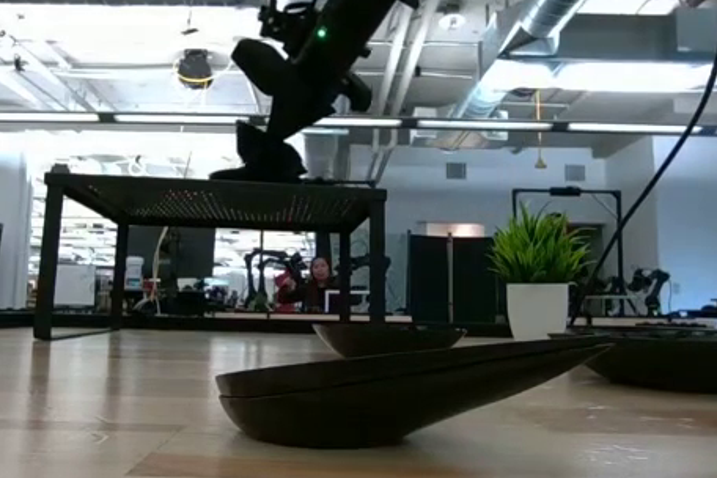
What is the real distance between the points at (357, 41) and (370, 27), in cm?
1.7
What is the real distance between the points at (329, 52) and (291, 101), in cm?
6.0
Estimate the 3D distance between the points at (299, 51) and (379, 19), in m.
0.085
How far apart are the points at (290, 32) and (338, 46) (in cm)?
6.2
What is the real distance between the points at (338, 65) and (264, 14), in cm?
9.3
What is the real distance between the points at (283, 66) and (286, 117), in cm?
8.1
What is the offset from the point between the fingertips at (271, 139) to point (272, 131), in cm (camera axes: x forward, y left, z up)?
-1.7, -0.3, 0.5
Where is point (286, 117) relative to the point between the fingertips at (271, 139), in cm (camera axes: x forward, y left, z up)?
-4.2, -2.1, 1.4
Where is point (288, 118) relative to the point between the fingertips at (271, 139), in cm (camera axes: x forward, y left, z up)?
-4.4, -2.3, 1.2
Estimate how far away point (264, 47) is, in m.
0.480
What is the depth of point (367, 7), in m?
0.483
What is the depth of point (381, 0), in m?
0.481
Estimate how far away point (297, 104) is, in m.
0.522
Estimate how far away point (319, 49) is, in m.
0.508
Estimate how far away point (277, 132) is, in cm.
57.1
